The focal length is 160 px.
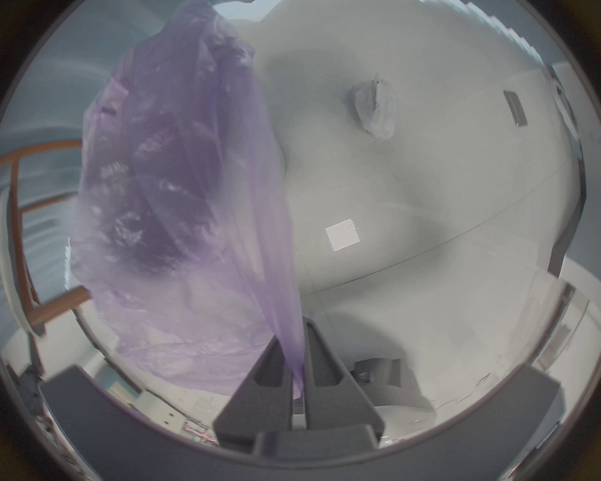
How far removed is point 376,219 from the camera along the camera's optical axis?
0.996 feet

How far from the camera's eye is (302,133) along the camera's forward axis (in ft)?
0.884

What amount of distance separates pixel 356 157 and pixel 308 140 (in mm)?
96

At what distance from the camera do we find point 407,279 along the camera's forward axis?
332 millimetres

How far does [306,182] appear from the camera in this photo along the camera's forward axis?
29.8cm

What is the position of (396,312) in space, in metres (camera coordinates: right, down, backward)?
(0.254, 0.186, -0.361)

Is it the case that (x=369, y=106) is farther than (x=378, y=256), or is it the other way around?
(x=378, y=256)

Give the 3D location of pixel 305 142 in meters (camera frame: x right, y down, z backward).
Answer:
(0.012, -0.186, -0.275)

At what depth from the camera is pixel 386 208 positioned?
0.295 metres

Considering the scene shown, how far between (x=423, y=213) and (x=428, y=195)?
3.9 centimetres

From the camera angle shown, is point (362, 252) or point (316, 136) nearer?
point (316, 136)

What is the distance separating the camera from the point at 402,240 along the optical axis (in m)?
0.309

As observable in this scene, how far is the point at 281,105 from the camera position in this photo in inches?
9.99

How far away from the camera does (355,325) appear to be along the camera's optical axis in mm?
381

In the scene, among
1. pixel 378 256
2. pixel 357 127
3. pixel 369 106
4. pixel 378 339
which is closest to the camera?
pixel 369 106

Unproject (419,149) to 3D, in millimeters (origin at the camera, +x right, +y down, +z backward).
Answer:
(241, -185, -250)

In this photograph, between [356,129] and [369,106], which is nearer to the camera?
[369,106]

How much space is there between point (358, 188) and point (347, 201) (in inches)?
1.28

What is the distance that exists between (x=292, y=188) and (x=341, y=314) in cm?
31.4

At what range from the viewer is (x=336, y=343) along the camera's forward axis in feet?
1.330

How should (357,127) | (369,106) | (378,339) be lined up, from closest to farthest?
(369,106), (357,127), (378,339)

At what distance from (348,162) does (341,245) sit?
16.4cm
